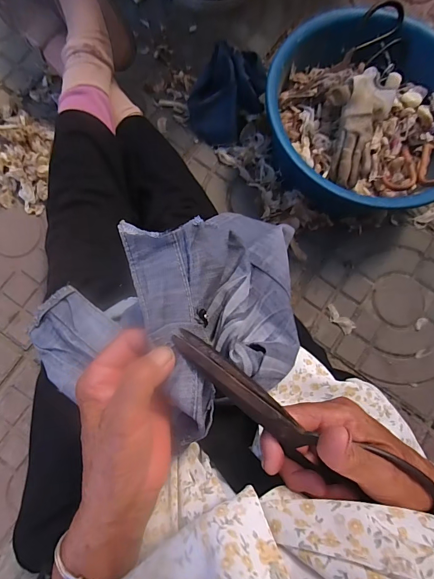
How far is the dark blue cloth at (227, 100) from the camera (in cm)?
61.7
